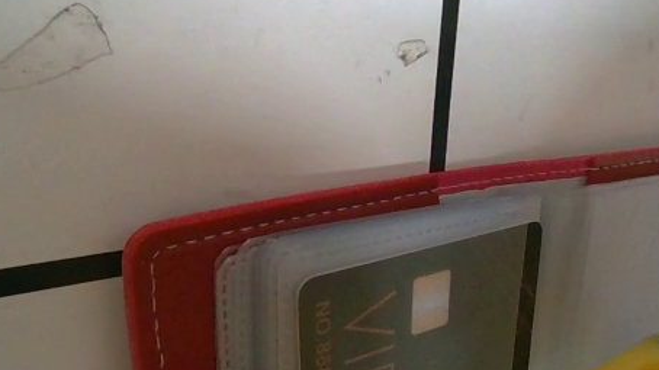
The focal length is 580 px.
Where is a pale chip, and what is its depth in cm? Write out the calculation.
Pixel: (431, 299)
Opposite edges: (429, 329), (432, 274)
Apparent size = sqrt((432 - 429)**2 + (329 - 274)**2) = 55 px
True size ~ 1.0 cm
Depth = focal length * true size / apparent size = 580 * 1.0 / 55 = 10.5 cm
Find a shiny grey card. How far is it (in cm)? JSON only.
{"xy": [449, 328], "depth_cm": 10.6}
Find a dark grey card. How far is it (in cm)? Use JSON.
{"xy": [449, 357], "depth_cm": 10.7}
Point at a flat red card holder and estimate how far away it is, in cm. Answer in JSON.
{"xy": [173, 299], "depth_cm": 8.1}
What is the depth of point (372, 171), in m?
0.102
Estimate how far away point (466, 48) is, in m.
0.106
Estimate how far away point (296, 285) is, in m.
0.087
